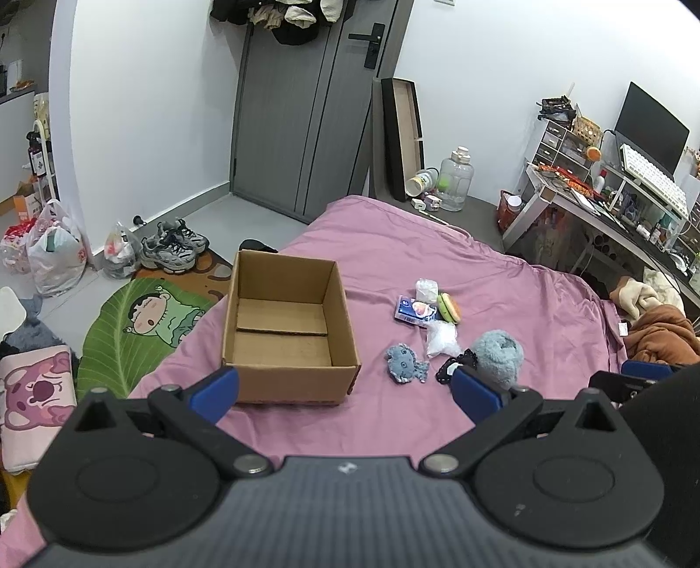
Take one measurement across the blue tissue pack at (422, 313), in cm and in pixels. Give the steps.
True size: about 8.0 cm
Edges: (397, 306), (439, 319)
Size in pixels = sqrt((439 - 397)^2 + (319 - 306)^2) = 44 px
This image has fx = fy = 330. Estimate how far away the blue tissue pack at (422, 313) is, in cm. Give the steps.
Depth = focal length * true size / size in pixels = 330 * 8.0 / 44 = 60.0 cm
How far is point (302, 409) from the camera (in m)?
0.41
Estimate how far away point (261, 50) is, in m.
1.24
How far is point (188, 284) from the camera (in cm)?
116.5
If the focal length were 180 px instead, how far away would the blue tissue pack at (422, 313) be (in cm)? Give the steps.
Depth = focal length * true size / size in pixels = 180 * 8.0 / 44 = 32.7 cm
